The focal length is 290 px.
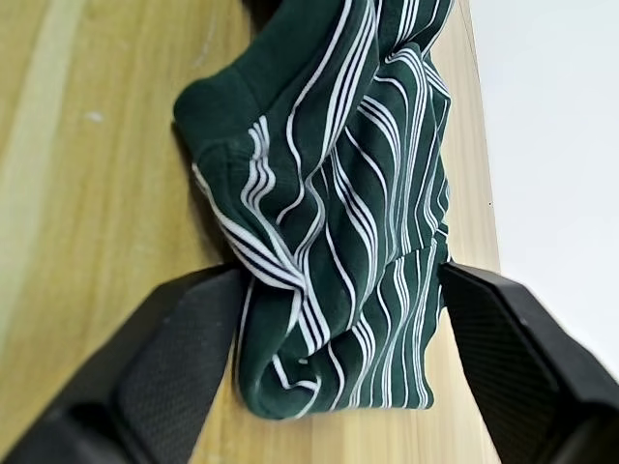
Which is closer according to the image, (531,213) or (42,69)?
(42,69)

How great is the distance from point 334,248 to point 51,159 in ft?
0.295

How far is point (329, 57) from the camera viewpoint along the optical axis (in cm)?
9.6

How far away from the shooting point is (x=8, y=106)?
7.1 centimetres

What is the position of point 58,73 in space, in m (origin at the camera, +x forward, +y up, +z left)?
(0.079, 0.048, 0.070)

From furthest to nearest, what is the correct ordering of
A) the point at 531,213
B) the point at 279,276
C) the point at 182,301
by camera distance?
the point at 531,213, the point at 279,276, the point at 182,301

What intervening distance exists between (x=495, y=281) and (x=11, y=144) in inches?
4.88

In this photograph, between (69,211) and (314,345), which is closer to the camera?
(69,211)

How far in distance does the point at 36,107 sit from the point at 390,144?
0.119 metres

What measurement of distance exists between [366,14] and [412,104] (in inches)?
2.33

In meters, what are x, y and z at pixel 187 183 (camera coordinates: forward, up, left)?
(0.098, 0.022, 0.042)

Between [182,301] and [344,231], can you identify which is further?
[344,231]

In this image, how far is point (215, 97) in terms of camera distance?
0.089 metres

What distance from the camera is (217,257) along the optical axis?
0.100m

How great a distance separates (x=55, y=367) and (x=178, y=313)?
4.0 cm

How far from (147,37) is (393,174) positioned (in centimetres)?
10.3

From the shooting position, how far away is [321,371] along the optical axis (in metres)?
0.117

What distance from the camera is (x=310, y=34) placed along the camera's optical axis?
93 mm

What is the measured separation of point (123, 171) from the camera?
3.40 inches

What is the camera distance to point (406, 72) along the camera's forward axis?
142mm

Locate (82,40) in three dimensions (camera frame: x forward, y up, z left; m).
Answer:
(0.084, 0.061, 0.067)

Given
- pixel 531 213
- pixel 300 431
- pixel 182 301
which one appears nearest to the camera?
pixel 182 301

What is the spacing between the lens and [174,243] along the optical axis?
9.3 cm
